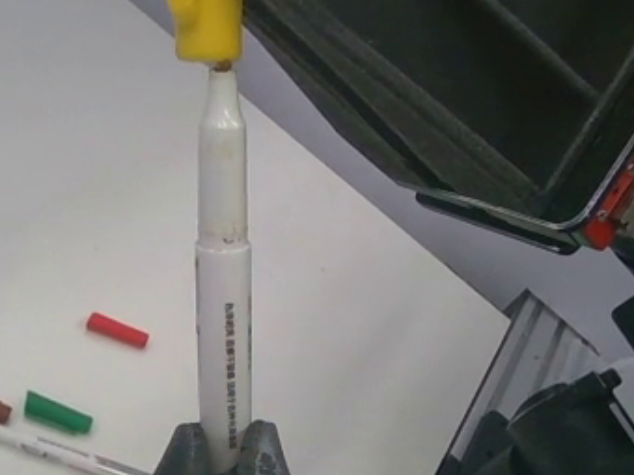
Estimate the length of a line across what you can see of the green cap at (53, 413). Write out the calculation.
Real size ≈ 4.0 cm
Endpoints: (25, 403), (90, 426)
Size in pixels = √((90 − 25)² + (426 − 403)²) = 69 px
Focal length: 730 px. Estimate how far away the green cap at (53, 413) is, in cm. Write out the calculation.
Depth = focal length × real size / size in pixels = 730 × 4.0 / 69 = 42.3 cm
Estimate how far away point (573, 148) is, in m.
0.132
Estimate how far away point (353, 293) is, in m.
0.636
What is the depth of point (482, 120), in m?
0.131
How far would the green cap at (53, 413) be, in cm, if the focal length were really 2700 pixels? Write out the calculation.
Depth = focal length × real size / size in pixels = 2700 × 4.0 / 69 = 156.5 cm
